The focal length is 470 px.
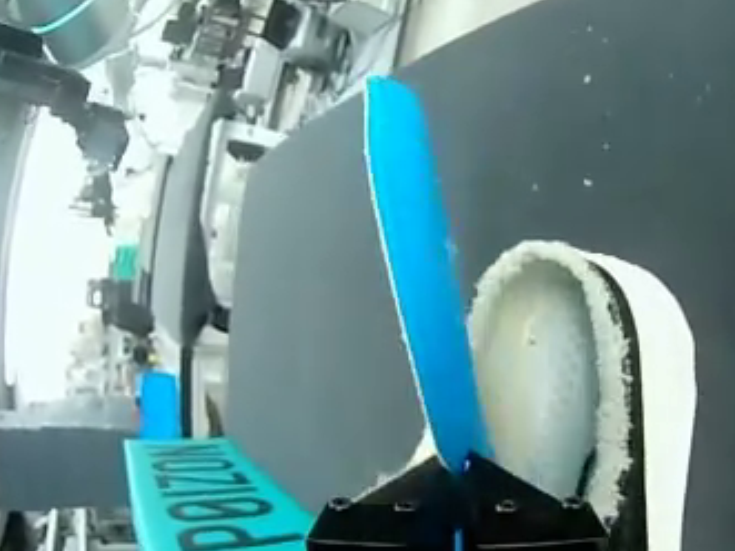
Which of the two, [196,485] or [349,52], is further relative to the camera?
[349,52]

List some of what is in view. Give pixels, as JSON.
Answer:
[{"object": "blue insole", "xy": [409, 269]}]

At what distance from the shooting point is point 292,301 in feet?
1.49

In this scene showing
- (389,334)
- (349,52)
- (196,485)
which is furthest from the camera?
(349,52)

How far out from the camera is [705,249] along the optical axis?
0.445 ft

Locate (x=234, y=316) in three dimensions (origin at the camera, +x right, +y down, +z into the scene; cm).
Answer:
(-18.9, 5.6, 64.2)

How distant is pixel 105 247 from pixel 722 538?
5547mm

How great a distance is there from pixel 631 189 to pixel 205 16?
12.051 feet

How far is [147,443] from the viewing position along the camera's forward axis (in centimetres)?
56.4

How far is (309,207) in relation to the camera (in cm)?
44.4

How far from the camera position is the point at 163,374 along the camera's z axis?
1335mm

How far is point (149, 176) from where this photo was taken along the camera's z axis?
4.80 m

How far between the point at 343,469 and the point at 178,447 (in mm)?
329

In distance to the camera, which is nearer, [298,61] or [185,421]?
[185,421]

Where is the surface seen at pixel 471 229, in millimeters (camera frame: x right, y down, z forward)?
(55, -25, 246)

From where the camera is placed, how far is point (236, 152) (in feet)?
4.32

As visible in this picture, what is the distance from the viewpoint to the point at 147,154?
191.68 inches

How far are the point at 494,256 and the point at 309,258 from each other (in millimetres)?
230
